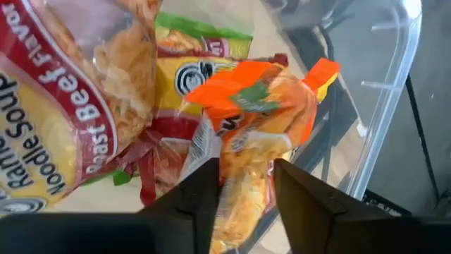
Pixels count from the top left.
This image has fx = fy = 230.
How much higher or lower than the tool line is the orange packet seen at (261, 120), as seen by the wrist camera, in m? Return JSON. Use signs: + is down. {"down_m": -0.025}
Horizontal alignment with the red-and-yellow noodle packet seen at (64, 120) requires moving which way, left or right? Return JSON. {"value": "left"}
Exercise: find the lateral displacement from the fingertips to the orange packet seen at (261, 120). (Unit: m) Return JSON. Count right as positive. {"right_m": 0.004}
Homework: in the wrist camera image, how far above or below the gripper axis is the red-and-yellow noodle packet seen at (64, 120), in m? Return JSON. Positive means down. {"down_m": -0.024}
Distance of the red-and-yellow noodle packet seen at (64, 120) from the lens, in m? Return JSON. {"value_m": 0.101}
